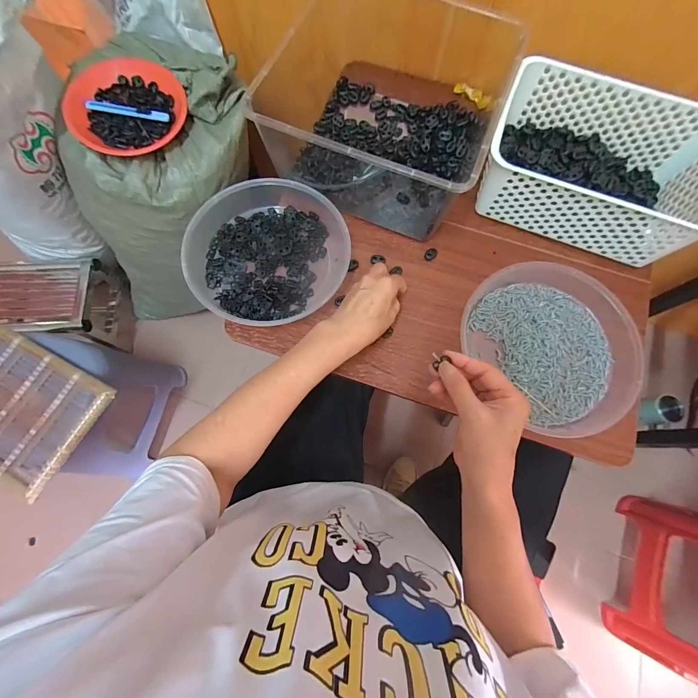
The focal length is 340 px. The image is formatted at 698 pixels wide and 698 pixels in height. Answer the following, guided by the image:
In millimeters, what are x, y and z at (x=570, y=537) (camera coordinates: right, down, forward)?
(627, 533, 961)

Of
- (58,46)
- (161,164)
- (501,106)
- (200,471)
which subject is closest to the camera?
(200,471)

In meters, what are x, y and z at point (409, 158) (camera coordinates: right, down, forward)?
(0.097, -0.306, 0.545)

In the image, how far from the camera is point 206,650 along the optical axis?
0.580 feet

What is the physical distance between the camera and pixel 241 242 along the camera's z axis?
51.0 cm

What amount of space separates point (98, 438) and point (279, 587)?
2.269ft

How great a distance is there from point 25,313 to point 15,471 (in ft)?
1.889

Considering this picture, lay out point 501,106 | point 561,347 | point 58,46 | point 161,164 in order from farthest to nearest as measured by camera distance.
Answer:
point 58,46, point 161,164, point 561,347, point 501,106

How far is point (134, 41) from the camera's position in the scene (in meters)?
0.652

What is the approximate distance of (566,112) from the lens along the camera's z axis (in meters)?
0.524

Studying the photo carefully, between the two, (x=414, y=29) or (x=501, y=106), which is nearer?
(x=501, y=106)

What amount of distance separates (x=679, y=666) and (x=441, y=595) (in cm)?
89.4

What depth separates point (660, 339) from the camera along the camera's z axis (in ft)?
3.420

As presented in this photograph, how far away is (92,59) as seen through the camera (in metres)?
0.617

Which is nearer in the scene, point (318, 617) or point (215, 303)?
point (318, 617)

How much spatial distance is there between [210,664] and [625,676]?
3.825ft

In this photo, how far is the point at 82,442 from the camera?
2.257ft

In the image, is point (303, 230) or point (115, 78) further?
point (115, 78)

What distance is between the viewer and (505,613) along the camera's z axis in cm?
30.9

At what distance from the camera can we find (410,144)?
564 millimetres

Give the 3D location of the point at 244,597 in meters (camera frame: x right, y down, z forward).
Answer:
(-0.066, 0.158, 0.216)

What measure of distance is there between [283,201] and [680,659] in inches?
46.74

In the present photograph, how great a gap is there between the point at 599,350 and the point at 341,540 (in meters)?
0.436
